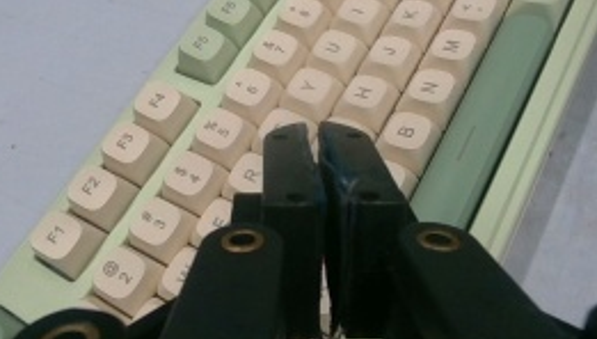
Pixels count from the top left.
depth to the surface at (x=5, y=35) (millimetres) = 287
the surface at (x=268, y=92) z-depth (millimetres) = 174
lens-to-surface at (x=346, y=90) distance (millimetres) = 170
